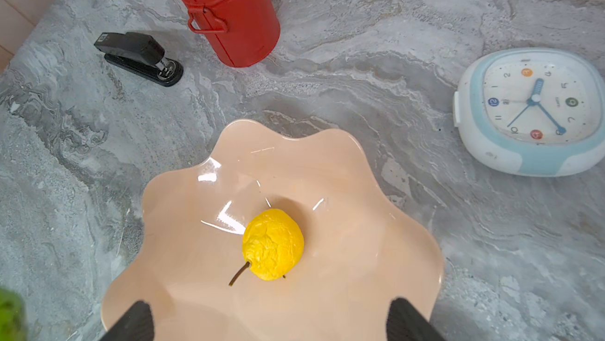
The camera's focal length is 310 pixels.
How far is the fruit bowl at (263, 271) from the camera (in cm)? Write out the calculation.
Real size ≈ 25.3 cm
Edges: (124, 271), (443, 271)
Size in pixels = 443 - 124 = 319 px
Depth = focal length · real size / size in pixels = 310 · 25.3 / 319 = 24.6 cm
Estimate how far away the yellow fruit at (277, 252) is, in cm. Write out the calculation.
Real size ≈ 4.7 cm
Edges: (242, 243), (299, 259)
Size in pixels = √((299 - 242)² + (259 - 243)²) = 59 px
Depth = focal length · real size / size in pixels = 310 · 4.7 / 59 = 24.7 cm
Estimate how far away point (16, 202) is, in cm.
42.3
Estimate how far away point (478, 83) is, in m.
0.262
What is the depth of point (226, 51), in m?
0.375
